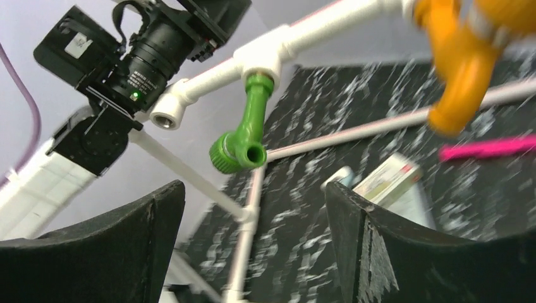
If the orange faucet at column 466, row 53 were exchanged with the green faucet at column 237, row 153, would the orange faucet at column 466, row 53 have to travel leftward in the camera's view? yes
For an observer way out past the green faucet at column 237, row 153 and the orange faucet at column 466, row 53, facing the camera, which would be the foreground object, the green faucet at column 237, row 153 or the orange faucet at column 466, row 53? the green faucet
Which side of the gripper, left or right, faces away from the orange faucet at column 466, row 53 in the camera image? left
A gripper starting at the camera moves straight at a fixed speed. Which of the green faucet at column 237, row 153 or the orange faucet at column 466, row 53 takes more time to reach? the green faucet
